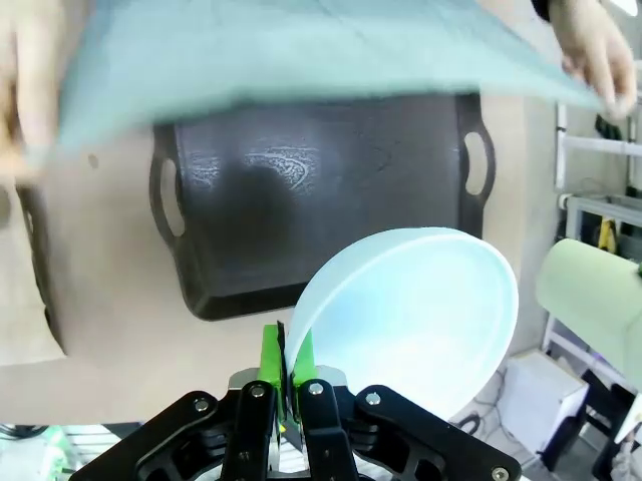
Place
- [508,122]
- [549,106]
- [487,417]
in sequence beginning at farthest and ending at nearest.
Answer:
1. [487,417]
2. [549,106]
3. [508,122]

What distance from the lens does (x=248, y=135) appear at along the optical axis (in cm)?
38.1

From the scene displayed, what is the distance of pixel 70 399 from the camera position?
406mm

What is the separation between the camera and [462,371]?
177 mm

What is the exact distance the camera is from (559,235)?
1.795m

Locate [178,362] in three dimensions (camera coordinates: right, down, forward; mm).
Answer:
(-175, 148, 434)

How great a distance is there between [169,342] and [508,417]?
7.442 feet

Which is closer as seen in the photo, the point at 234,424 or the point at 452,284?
the point at 234,424

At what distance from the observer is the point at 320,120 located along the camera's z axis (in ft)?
1.297

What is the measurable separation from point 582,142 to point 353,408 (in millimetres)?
2111

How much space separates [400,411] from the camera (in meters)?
0.095

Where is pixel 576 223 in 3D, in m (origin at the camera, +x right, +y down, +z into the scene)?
(1.467, -0.135, 1.664)

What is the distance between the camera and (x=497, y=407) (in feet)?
6.655

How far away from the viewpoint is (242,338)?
448 mm

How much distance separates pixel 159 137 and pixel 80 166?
0.105 m

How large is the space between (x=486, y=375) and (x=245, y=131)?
12.95 inches

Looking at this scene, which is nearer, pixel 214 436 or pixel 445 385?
pixel 214 436

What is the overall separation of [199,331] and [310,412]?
36.8cm

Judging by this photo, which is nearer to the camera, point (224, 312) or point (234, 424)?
point (234, 424)

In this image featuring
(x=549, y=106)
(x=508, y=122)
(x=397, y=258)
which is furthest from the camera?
(x=549, y=106)

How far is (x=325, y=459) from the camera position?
0.254 ft

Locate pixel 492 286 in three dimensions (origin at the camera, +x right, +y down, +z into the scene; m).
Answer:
(0.083, 0.018, 0.155)

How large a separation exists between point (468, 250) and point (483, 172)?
0.378 metres
